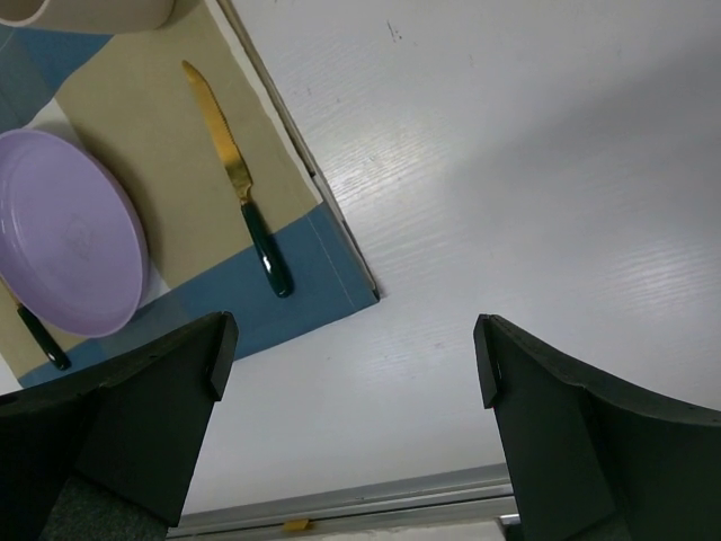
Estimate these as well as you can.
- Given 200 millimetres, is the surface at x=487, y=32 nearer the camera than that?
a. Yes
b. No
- b
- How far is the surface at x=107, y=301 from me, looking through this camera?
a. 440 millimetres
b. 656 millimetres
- a
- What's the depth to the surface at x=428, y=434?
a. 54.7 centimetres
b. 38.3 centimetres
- b
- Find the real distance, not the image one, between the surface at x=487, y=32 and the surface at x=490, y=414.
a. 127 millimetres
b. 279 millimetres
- b
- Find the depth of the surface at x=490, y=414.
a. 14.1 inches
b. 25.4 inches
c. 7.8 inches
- a
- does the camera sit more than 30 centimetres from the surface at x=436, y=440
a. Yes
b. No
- a
